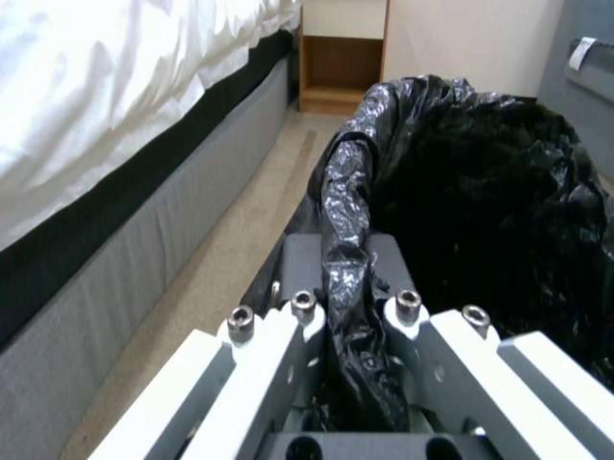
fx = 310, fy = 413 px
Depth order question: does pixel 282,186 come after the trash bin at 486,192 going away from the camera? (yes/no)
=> Yes
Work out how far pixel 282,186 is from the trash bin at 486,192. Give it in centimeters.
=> Best guess: 88.1 centimeters.
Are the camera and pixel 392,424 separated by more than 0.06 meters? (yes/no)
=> Yes
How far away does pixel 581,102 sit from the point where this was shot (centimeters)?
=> Pixel 581,102 sits about 125.8 centimeters away.
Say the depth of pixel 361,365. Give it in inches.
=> Roughly 3.4 inches from the viewpoint.
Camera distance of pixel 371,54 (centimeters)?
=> 168.4 centimeters from the camera.
